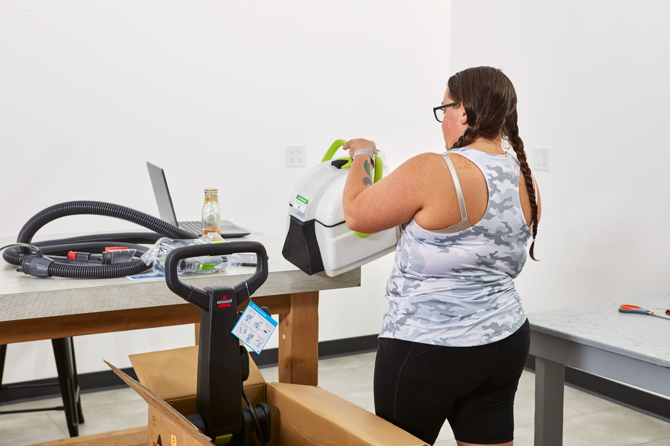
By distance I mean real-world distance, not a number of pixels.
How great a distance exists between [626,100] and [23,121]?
268 cm

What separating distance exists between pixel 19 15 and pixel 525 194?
2423mm

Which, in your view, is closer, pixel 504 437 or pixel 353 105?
pixel 504 437

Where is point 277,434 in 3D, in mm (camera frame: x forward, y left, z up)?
(1388, 130, -478)

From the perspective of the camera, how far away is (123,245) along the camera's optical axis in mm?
1638

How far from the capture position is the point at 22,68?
2730mm

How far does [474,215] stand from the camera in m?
1.24

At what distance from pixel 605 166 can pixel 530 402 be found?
1.13 m

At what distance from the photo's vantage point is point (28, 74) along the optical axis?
108 inches

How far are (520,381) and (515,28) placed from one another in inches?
71.6

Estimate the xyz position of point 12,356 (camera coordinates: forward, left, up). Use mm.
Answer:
(2840, 1491, -618)

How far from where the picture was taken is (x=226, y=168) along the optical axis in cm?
316

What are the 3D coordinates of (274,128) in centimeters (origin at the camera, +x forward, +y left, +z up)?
(325, 32, 50)

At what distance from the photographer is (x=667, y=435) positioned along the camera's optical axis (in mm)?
2461

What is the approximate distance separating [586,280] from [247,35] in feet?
6.76

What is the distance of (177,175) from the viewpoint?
306cm

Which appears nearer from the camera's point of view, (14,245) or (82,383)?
(14,245)

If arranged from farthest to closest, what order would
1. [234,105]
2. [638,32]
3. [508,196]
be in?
[234,105]
[638,32]
[508,196]

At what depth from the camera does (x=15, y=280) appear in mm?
1372

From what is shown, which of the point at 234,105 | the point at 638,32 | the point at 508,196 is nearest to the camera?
the point at 508,196

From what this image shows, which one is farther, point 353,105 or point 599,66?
point 353,105

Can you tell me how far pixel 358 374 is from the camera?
10.6 feet

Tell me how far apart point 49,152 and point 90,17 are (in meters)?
0.65
